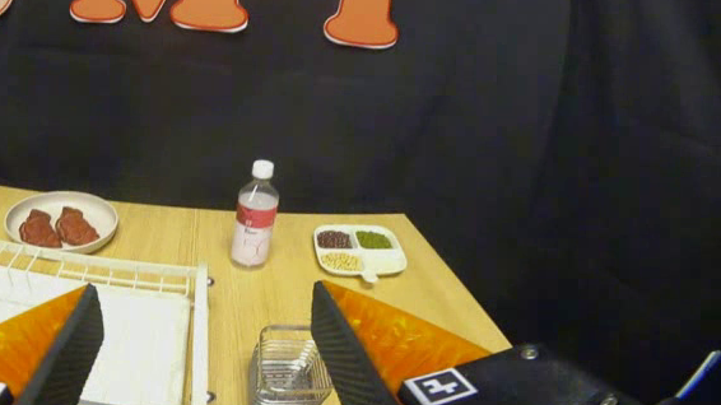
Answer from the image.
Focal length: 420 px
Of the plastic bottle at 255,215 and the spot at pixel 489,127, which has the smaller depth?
It looks like the plastic bottle at 255,215 is nearer.
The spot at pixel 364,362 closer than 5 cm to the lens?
Nope.
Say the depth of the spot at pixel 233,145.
77 cm, roughly.
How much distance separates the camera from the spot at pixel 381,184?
The depth is 92 cm.
